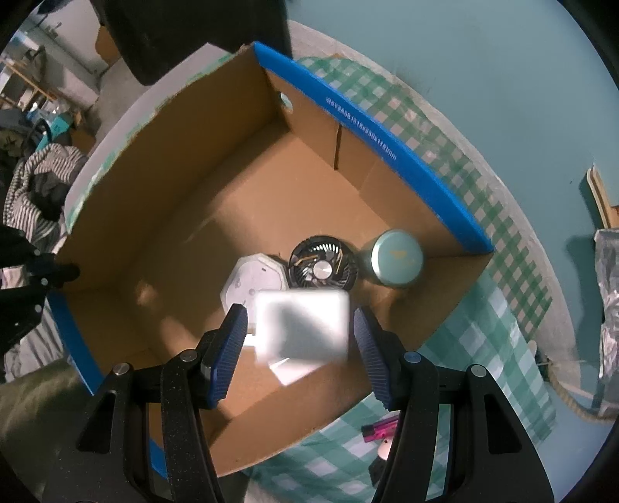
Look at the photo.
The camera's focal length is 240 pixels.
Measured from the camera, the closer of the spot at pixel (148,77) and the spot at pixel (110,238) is the spot at pixel (110,238).
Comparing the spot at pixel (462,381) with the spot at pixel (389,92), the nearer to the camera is the spot at pixel (462,381).
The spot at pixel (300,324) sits 157 millimetres from the camera.
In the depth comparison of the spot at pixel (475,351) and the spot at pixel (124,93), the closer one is the spot at pixel (475,351).
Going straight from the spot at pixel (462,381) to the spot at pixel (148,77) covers 1086 millimetres.
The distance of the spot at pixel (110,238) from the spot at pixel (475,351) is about 398 millimetres.
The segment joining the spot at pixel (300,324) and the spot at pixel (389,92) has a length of 699 millimetres.
